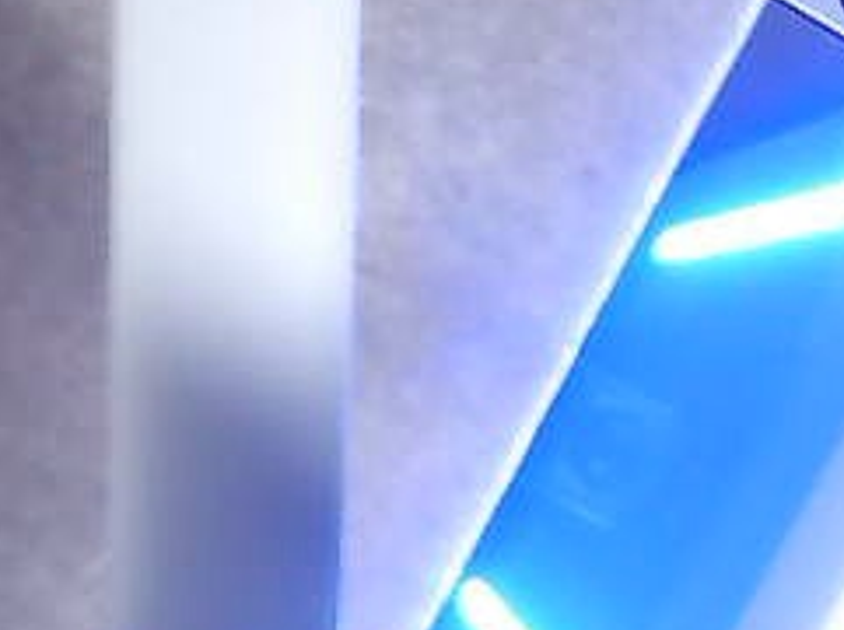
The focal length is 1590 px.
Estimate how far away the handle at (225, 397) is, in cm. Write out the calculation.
Real span ~ 1.7 cm
Opposite edges: (114, 396), (345, 400)
Span in the image = sqrt((345 - 114)**2 + (400 - 396)**2) = 231 px
Distance = focal length * real span / span in the image = 1590 * 1.7 / 231 = 11.7 cm
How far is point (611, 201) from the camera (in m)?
0.213
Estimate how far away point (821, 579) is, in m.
0.231
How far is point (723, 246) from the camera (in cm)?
72.6
